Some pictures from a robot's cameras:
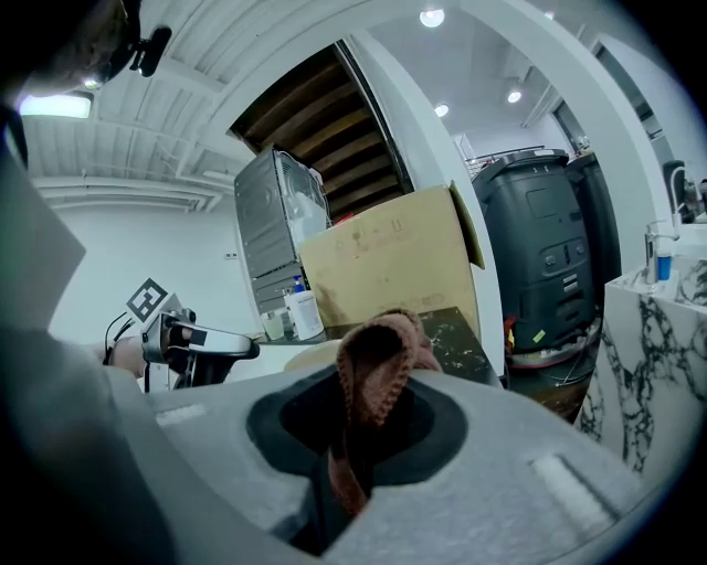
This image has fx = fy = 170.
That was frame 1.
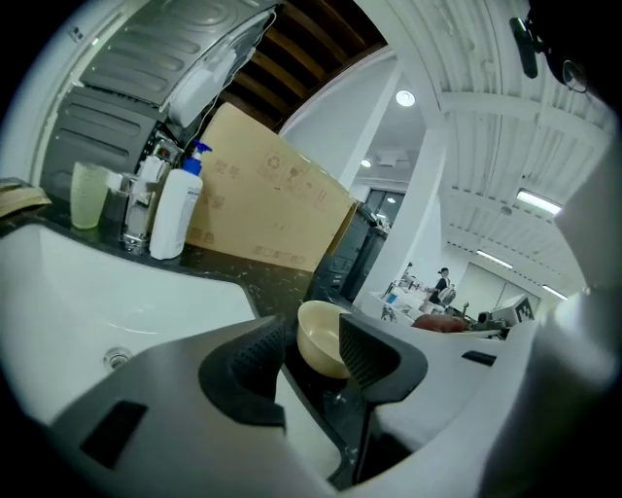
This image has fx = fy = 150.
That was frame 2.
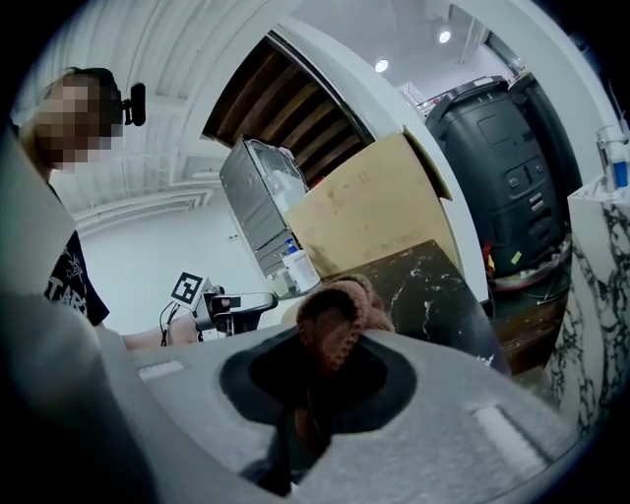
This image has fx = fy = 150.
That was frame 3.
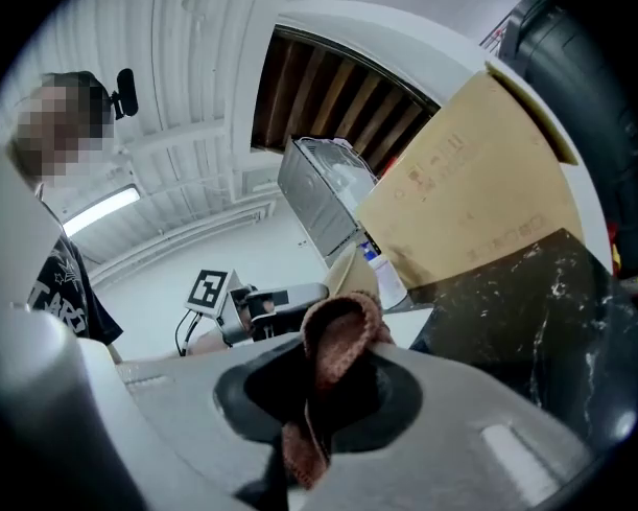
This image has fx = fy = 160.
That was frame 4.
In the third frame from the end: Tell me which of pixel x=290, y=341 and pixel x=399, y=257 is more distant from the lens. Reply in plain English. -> Ranking pixel x=290, y=341 and pixel x=399, y=257 by depth, the farther comes out as pixel x=399, y=257.
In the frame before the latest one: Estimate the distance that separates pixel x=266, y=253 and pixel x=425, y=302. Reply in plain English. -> The 3D distance between pixel x=266, y=253 and pixel x=425, y=302 comes to 4 ft.
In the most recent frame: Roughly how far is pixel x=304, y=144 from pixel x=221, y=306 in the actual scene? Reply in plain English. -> Between pixel x=304, y=144 and pixel x=221, y=306, the distance is 4 ft.
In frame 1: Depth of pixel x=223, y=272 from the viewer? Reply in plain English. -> The estimated depth of pixel x=223, y=272 from the camera is 7 ft.
